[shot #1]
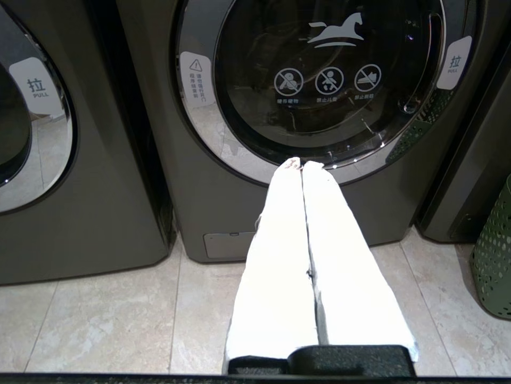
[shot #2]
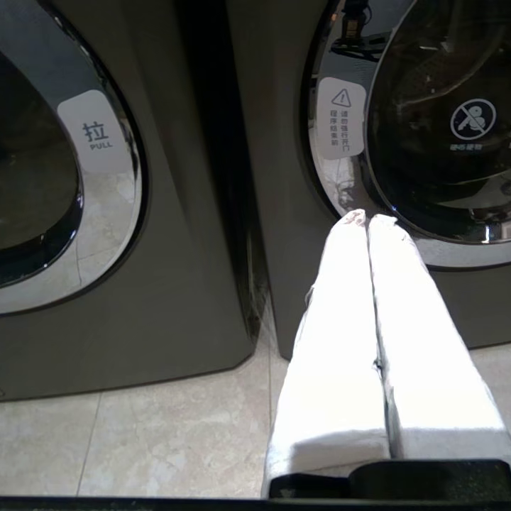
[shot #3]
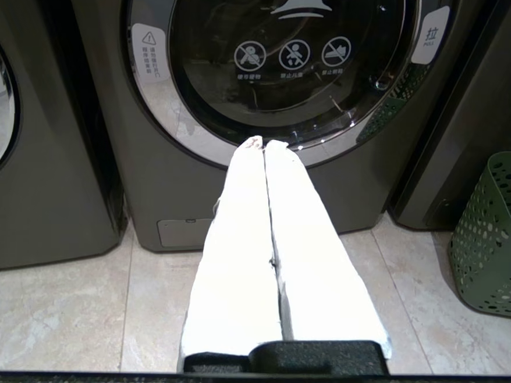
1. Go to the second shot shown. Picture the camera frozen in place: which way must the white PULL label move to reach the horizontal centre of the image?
Left
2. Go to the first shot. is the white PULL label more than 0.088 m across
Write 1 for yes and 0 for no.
0
